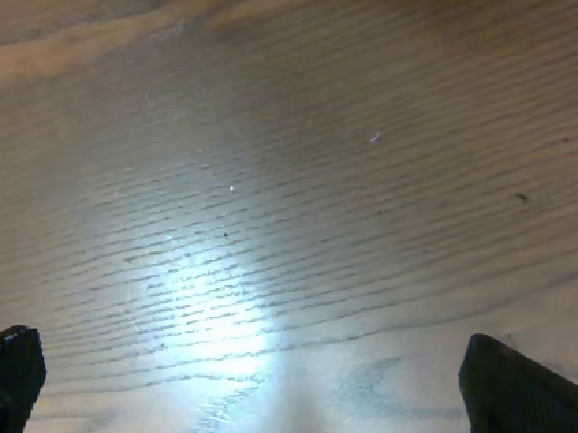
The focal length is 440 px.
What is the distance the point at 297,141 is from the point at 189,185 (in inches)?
2.11

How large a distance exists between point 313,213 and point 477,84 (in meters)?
0.089

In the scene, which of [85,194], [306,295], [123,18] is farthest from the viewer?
[306,295]

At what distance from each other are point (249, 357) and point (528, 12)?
0.203 meters

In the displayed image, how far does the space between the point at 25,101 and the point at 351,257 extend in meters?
0.168

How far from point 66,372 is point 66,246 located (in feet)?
0.252

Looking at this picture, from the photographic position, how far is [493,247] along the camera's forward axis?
0.720 ft

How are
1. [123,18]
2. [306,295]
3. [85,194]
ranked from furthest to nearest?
[306,295]
[85,194]
[123,18]

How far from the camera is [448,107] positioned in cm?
19.6

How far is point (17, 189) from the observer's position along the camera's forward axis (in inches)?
7.90

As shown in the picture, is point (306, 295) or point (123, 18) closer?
point (123, 18)

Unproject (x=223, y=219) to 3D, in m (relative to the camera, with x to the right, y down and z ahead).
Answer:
(-0.032, 0.001, 0.210)

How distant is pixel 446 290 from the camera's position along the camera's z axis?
8.92 inches

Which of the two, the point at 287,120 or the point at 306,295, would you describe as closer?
the point at 287,120

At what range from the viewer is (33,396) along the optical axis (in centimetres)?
9.2

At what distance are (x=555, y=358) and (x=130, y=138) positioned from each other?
239 mm

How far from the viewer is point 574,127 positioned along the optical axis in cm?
20.2

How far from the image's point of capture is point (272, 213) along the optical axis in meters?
0.210

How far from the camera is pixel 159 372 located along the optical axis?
238mm

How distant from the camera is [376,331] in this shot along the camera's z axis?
0.766ft

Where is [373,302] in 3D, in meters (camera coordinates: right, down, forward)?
(0.041, 0.043, 0.228)

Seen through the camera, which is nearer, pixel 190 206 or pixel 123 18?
pixel 123 18

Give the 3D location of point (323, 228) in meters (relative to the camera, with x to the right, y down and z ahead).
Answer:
(0.016, 0.006, 0.213)
